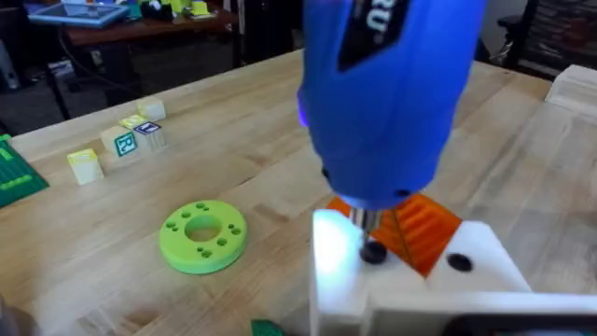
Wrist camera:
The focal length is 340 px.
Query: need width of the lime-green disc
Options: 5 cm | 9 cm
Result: 9 cm
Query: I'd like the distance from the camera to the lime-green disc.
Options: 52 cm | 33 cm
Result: 33 cm
